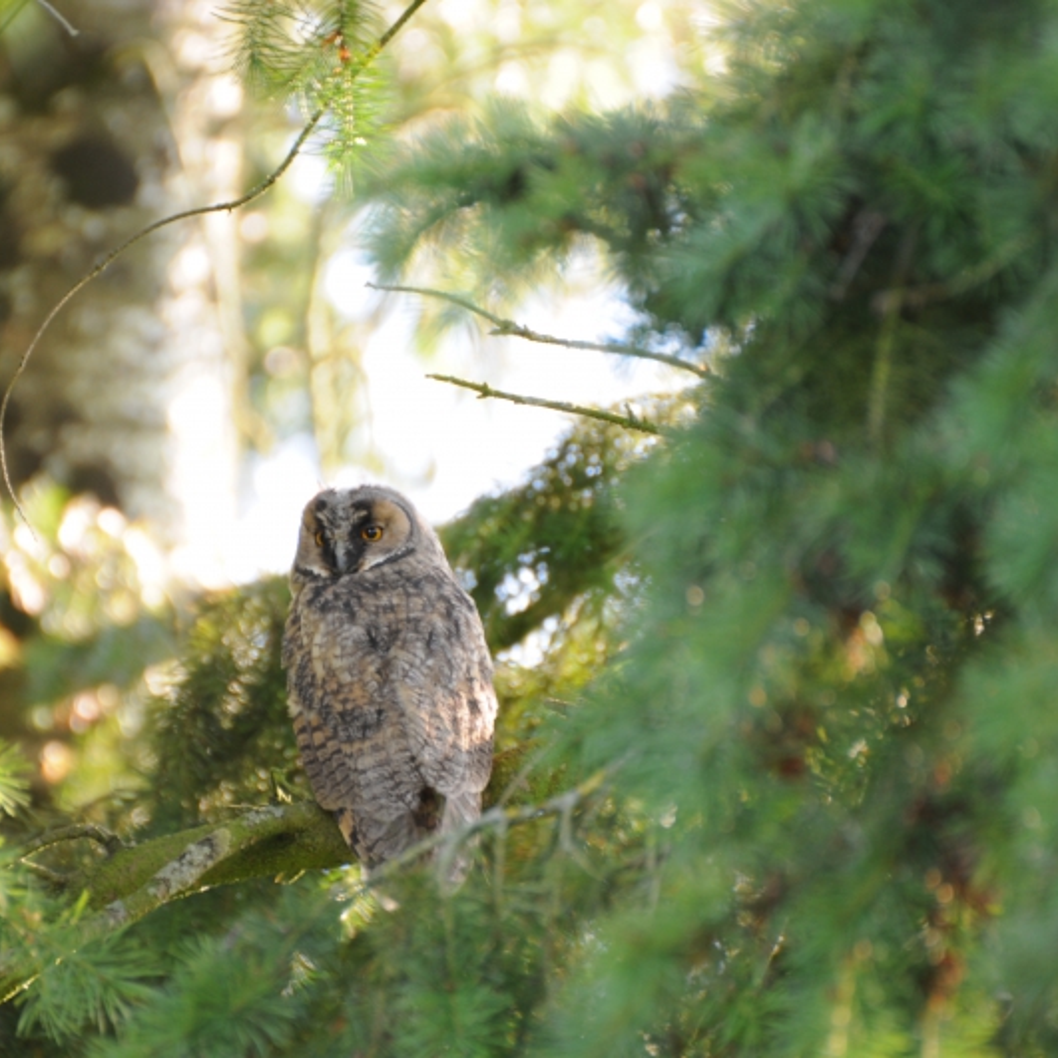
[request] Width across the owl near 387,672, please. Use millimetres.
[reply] The owl near 387,672: about 177 mm.
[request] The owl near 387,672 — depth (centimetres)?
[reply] It's 178.6 cm away.
